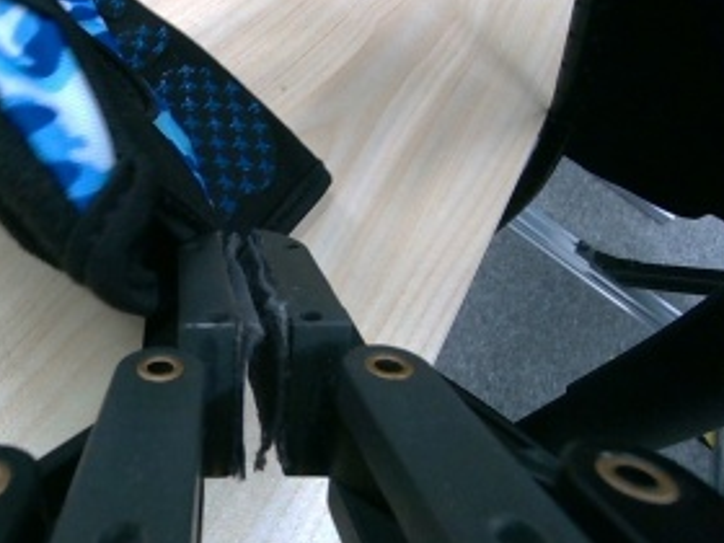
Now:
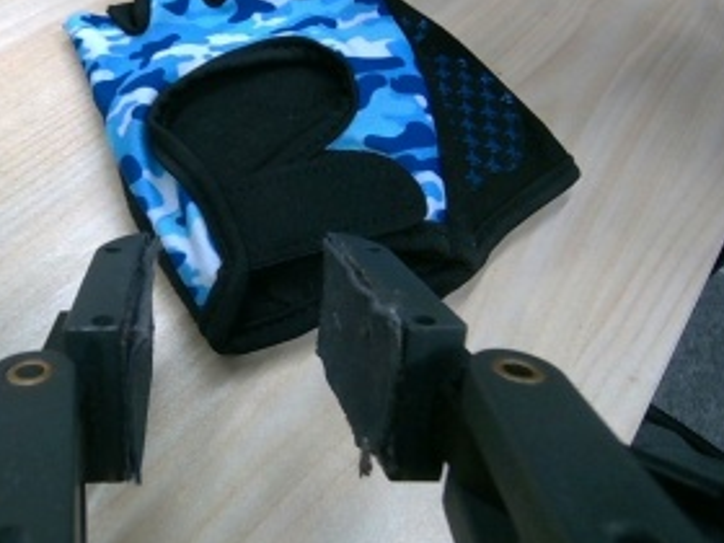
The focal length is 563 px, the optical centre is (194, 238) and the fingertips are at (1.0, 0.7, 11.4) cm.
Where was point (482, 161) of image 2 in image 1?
[235, 183]
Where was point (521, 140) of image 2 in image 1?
[272, 152]
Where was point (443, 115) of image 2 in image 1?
[191, 134]
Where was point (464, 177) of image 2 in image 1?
[219, 205]
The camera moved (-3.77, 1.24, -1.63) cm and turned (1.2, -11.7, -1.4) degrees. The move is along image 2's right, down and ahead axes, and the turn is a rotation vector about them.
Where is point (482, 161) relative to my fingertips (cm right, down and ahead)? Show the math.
In image 1: (235, 183)
Lens distortion: small
With the camera's turn undone = (235, 183) rotated by (-1.2, 11.7, 1.4) degrees = (355, 196)
Shift in x = 355 - 482 = -127 px
Pixels from centre = 355 - 194 = 161 px
Depth = (focal length · move right - pixels from centre · move ahead) / shift = (563 · (-3.77) - 161 · (-1.63)) / (-127) = (-2122.51 - (-262.43)) / (-127) = -1860.08 / (-127) = 14.6 cm
Right of the camera = (x - centre x) · depth / focal length = (482 - 194) · 14.6 / 563 = 7.5 cm
Down from the camera = (y - centre y) · depth / focal length = (161 - 238) · 14.6 / 563 = -2.0 cm
Offset = (right, down, depth) - fingertips = (7.5, -2.0, 14.6) - (1.0, 0.7, 11.4) = (6.5, -2.7, 3.2) cm
Between the fingers? no
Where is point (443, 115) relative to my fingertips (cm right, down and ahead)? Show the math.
In image 1: (191, 134)
Lens distortion: small
With the camera's turn undone = (191, 134) rotated by (-1.2, 11.7, 1.4) degrees = (310, 146)
Shift in x = 310 - 443 = -133 px
Pixels from centre = 310 - 194 = 116 px
Depth = (focal length · move right - pixels from centre · move ahead) / shift = (563 · (-3.77) - 116 · (-1.63)) / (-133) = (-2122.51 - (-189.08)) / (-133) = -1933.43 / (-133) = 14.5 cm
Right of the camera = (x - centre x) · depth / focal length = (443 - 194) · 14.5 / 563 = 6.4 cm
Down from the camera = (y - centre y) · depth / focal length = (115 - 238) · 14.5 / 563 = -3.2 cm
Offset = (right, down, depth) - fingertips = (6.4, -3.2, 14.5) - (1.0, 0.7, 11.4) = (5.4, -3.9, 3.1) cm
Between the fingers? no
